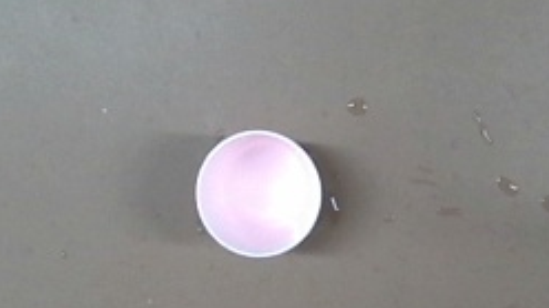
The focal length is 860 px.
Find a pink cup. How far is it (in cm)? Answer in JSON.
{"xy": [257, 185], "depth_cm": 57.5}
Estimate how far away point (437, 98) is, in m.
0.59
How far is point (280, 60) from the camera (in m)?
0.58
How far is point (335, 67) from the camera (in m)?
0.58
